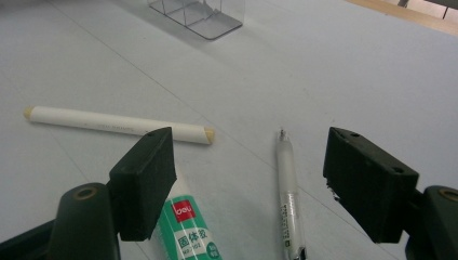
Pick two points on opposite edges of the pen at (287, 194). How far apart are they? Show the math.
Physical span ~ 1.2 cm
Endpoints: (279, 196), (298, 193)
Span in the image = sqrt((298 - 279)**2 + (196 - 193)**2) = 19 px
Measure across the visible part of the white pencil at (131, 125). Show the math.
Physical span ~ 14.7 cm
Endpoints: (24, 112), (213, 136)
Span in the image = sqrt((213 - 24)**2 + (136 - 112)**2) = 191 px
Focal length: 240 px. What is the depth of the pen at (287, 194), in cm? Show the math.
Distance = focal length * physical span / span in the image = 240 * 1.2 / 19 = 15.2 cm
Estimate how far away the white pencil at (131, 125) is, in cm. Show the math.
Distance = focal length * physical span / span in the image = 240 * 14.7 / 191 = 18.5 cm
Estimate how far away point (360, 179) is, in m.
0.079
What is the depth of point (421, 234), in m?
0.063
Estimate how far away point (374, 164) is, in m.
0.073
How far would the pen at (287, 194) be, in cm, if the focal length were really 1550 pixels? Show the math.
Distance = focal length * physical span / span in the image = 1550 * 1.2 / 19 = 97.9 cm
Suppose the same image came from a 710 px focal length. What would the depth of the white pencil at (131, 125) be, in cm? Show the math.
Distance = focal length * physical span / span in the image = 710 * 14.7 / 191 = 54.6 cm
